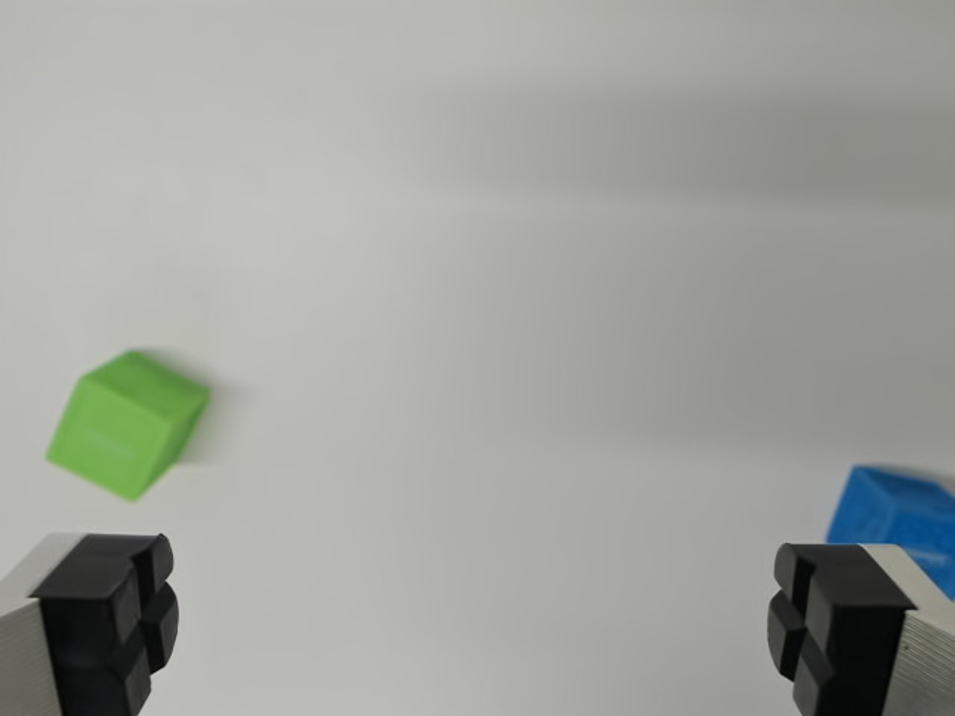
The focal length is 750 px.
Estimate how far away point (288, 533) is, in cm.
48.0
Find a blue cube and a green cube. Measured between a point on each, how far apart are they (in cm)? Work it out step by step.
Blue cube: pixel (887, 507), depth ≈ 41.1 cm
Green cube: pixel (130, 416), depth ≈ 40.6 cm
Difference in the image plane ≈ 40.9 cm
Depth difference = 41.1 − 40.6 = 0.5 cm
Straight-line distance = √(difference in the image plane² + depth difference²) = √(40.9² + 0.5²) = 40.9 cm
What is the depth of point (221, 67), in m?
0.406
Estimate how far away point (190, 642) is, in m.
0.504
